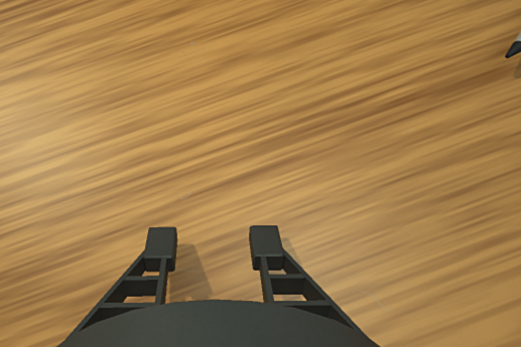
Q: how far r the fingers from the surface at x=305, y=1
Report lengths in m. Digits only.
A: 0.117
Q: Going 0.1 m along the direction the fingers point: short of the surface at x=219, y=42 still? True or false?
A: false
Q: Which way should I jog the tool to line it up with the surface at x=304, y=30, left or right?
A: right
Q: If we only count the gripper's forward direction, how far is the surface at x=304, y=30 from the fingertips, in m? Digits only.
A: 0.077
Q: Lateral shift needed to align the end effector with the surface at x=219, y=42, in m? Digits only. Use signs: + is right.
A: 0.003
